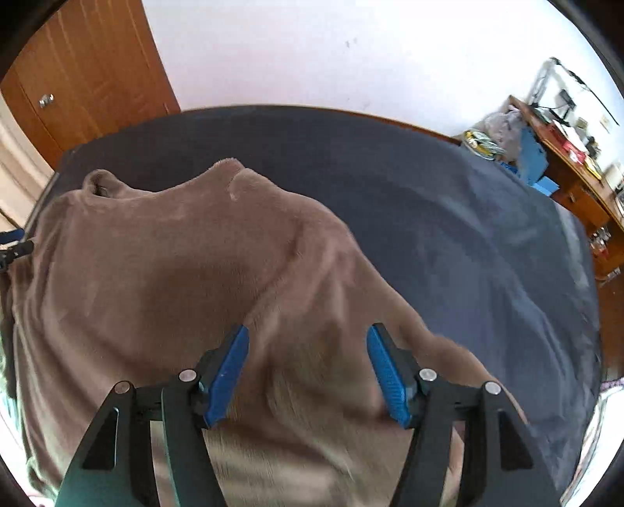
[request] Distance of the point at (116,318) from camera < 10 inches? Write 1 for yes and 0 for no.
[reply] 1
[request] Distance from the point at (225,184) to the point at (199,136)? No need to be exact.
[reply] 4 inches
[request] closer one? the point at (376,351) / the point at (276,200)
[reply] The point at (376,351)
